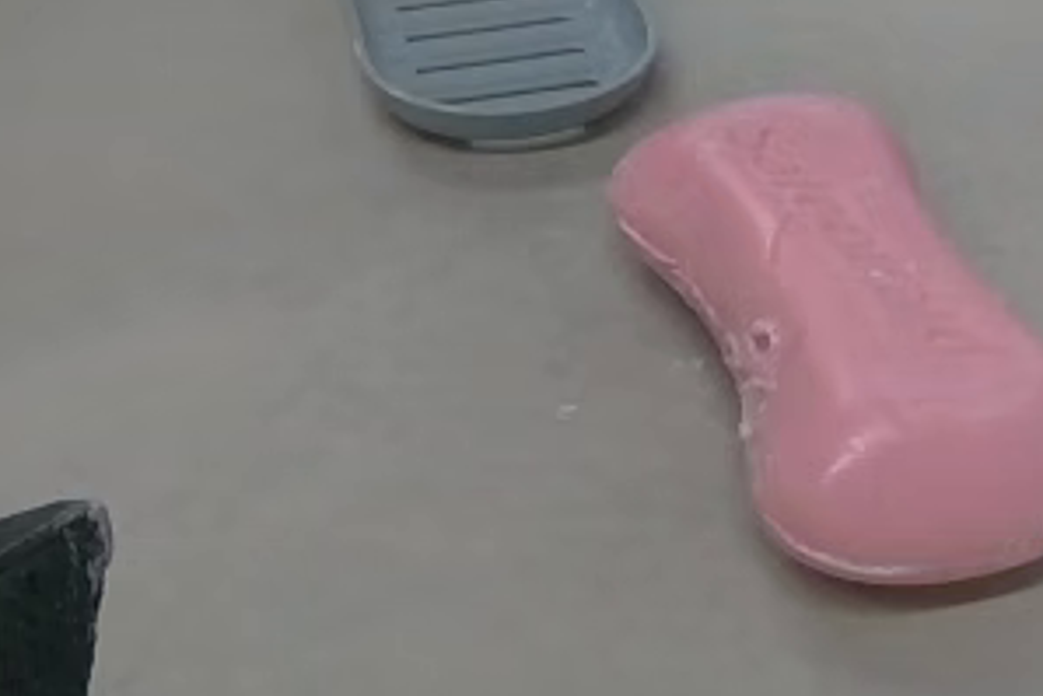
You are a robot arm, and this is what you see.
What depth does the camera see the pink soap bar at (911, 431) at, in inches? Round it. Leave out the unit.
6

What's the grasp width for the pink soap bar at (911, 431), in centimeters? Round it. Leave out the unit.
4

